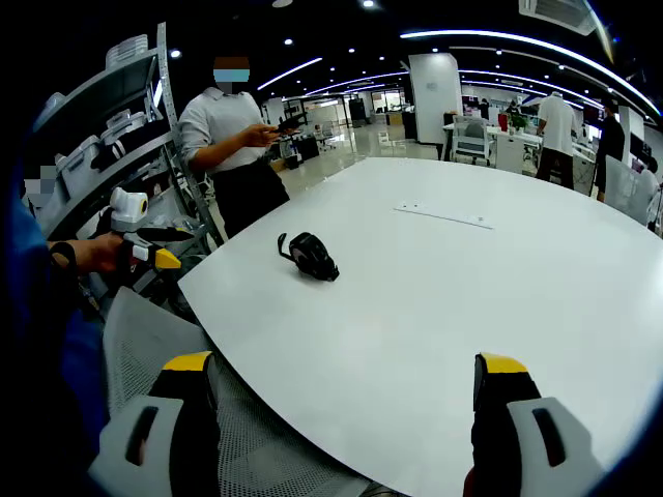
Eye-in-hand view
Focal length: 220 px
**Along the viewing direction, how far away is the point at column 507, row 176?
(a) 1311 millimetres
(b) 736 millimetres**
(b) 736 millimetres

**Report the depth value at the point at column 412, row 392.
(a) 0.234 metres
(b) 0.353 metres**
(a) 0.234 metres

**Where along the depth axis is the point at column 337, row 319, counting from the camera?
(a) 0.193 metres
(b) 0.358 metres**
(b) 0.358 metres

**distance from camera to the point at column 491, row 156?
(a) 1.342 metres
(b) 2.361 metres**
(b) 2.361 metres

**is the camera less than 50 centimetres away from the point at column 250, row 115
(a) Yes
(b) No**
(b) No

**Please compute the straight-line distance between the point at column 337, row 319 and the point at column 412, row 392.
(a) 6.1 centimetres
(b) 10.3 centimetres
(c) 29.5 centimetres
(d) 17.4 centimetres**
(d) 17.4 centimetres

